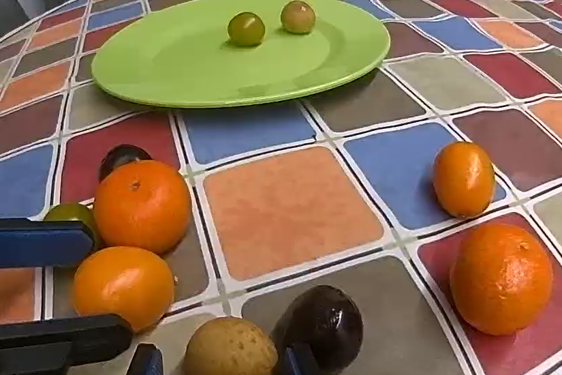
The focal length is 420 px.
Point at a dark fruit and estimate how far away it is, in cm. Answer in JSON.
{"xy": [321, 328], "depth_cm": 12.1}
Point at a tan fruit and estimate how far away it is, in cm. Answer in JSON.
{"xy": [230, 357], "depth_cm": 12.0}
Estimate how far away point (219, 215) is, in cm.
18.8
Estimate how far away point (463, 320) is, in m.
0.14
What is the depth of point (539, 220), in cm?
16.0
